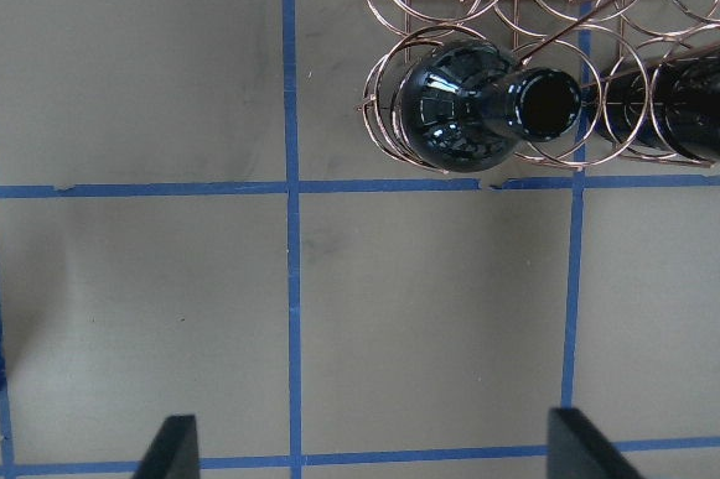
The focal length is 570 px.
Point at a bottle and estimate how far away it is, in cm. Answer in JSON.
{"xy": [465, 102], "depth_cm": 27.9}
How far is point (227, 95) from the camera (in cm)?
45.4
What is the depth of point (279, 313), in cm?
48.0
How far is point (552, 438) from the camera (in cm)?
14.3
